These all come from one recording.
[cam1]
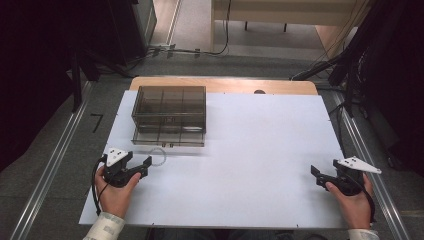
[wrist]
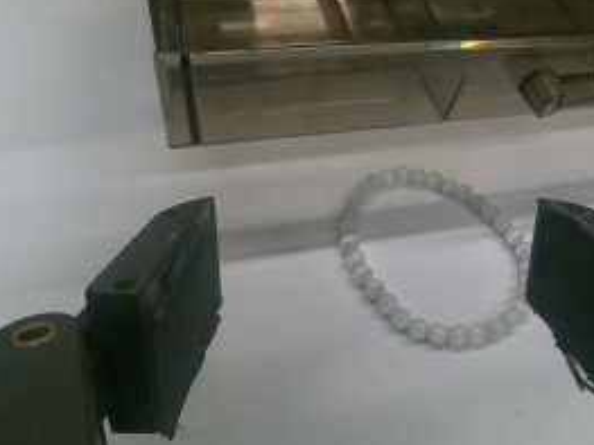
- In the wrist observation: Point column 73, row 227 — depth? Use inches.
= 6.0
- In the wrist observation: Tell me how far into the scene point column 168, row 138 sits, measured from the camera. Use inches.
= 5.0
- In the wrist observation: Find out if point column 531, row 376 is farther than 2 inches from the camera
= Yes.
